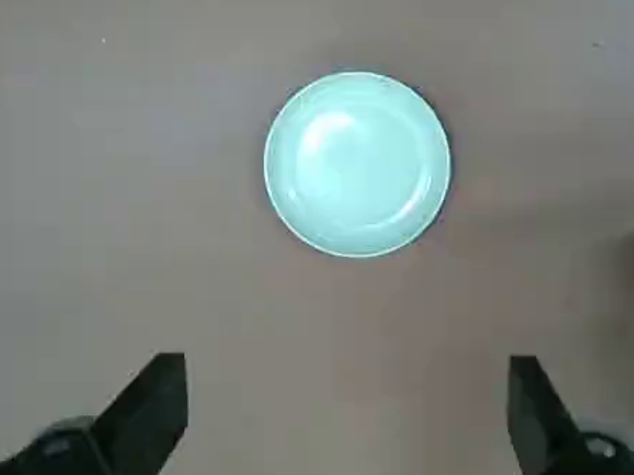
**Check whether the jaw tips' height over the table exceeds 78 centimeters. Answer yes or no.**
no

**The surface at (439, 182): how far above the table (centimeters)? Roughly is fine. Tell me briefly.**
Relative to the table, the height of the surface at (439, 182) is 2 centimeters.

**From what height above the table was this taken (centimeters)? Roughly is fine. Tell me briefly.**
The camera is 61 centimeters above the table.

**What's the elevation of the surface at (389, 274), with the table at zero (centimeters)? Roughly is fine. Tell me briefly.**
Relative to the table, the height of the surface at (389, 274) is 0 centimeters.

